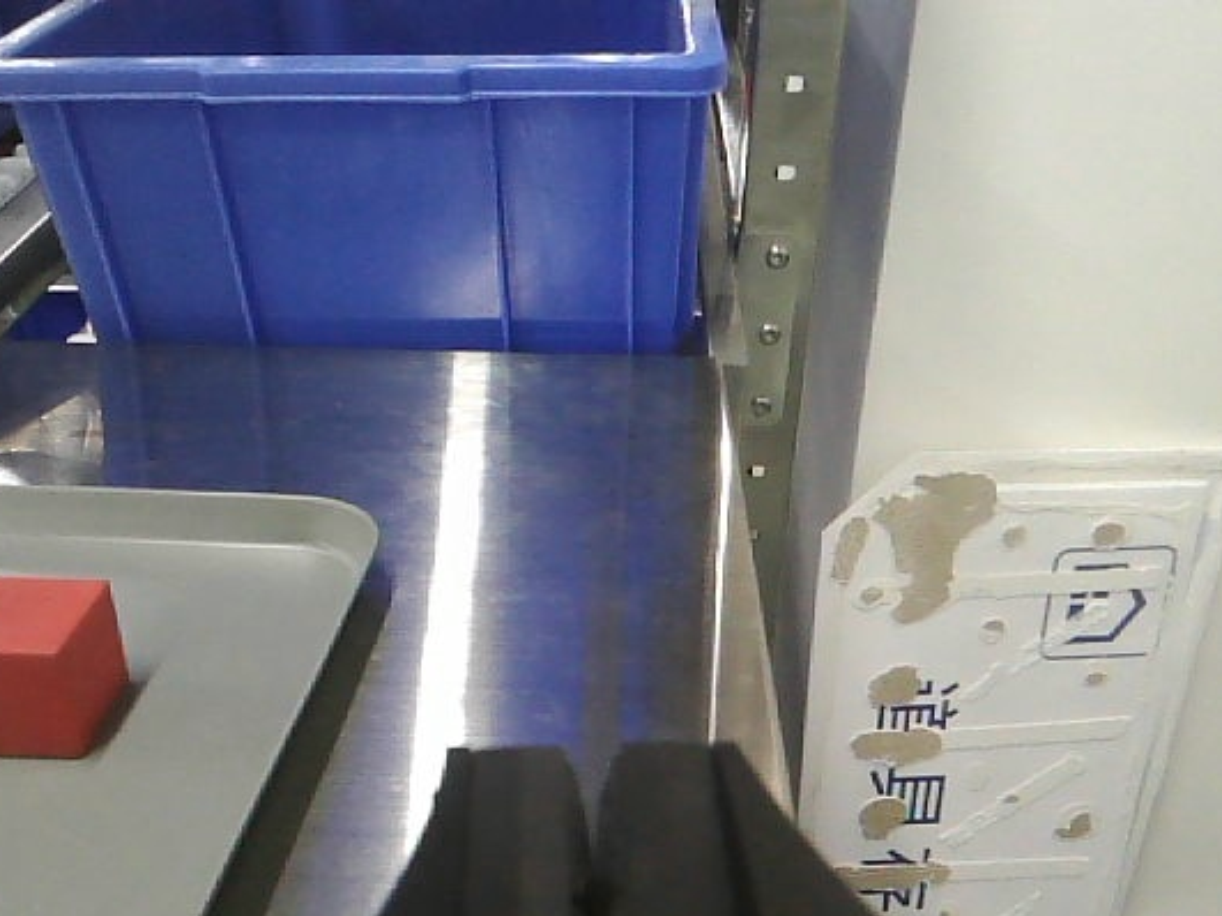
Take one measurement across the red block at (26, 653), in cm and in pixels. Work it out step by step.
Real size ≈ 5.0 cm
Edge pixels: (26, 576), (26, 756)
Size in the image = 756 − 576 = 180 px
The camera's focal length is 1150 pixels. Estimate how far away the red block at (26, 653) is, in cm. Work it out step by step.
Depth = focal length × real size / size in the image = 1150 × 5.0 / 180 = 31.9 cm
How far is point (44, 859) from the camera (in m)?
0.289
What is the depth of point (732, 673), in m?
0.350
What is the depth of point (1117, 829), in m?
0.983
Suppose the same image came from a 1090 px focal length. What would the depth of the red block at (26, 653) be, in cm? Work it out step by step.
Depth = focal length × real size / size in the image = 1090 × 5.0 / 180 = 30.3 cm
